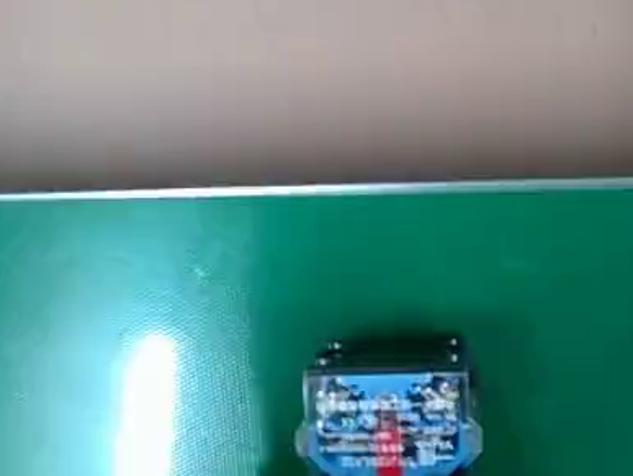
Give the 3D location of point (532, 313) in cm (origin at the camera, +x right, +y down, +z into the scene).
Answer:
(4.9, 1.7, 13.9)

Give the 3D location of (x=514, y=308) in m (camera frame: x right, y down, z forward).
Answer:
(0.045, 0.016, 0.140)

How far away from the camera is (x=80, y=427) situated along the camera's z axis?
0.162m

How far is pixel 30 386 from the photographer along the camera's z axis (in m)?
0.164

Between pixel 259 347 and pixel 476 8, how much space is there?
0.127m

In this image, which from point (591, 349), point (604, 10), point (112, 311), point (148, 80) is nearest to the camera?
point (591, 349)

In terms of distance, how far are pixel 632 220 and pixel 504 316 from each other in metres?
0.035

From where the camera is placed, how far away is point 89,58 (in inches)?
8.96

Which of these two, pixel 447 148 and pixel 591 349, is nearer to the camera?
pixel 591 349

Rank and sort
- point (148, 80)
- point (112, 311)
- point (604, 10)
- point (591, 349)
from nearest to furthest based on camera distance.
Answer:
point (591, 349) → point (112, 311) → point (604, 10) → point (148, 80)

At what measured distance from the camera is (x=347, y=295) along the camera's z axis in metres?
0.147

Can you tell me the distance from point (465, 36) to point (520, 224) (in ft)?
0.291

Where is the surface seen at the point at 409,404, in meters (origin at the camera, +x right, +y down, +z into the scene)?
(0.018, 0.033, 0.121)

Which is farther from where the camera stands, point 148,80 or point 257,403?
point 148,80

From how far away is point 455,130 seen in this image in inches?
8.10

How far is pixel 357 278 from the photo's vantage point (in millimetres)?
146

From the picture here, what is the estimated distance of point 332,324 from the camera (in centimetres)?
14.8

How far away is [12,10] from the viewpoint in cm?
23.1

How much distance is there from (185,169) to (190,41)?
0.041 meters

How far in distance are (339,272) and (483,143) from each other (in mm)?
85

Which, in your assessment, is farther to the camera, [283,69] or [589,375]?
[283,69]

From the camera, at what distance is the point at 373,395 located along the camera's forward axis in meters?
0.123

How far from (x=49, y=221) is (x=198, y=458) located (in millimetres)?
67
